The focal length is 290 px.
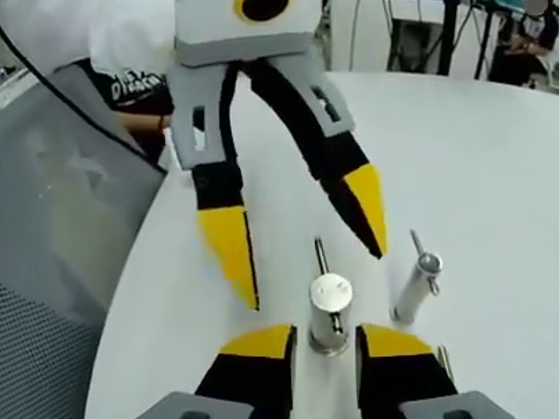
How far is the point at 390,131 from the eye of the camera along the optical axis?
32.3 cm

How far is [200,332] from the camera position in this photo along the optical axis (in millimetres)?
184

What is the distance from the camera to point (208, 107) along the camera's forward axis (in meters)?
0.141

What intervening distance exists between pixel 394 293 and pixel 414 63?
235.6 centimetres

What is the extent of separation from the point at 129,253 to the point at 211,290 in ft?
0.356

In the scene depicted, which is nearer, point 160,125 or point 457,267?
point 457,267

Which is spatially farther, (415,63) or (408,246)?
(415,63)

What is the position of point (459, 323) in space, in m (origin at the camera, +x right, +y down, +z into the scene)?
(0.118, 0.079, 0.160)

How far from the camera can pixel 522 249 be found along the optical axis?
18.6 cm

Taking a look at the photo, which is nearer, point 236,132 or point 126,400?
point 126,400

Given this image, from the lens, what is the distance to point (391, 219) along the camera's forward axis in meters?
0.231

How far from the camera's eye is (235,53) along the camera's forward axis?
0.460 feet

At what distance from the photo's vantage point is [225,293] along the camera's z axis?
20.4 centimetres

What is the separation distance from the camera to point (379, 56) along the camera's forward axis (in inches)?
67.47

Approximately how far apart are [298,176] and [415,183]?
0.370 ft

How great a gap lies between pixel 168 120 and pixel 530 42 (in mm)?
2326

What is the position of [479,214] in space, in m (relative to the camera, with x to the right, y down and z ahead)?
(0.178, 0.006, 0.220)

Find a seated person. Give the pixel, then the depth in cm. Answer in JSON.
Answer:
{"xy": [529, 29], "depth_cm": 119.9}
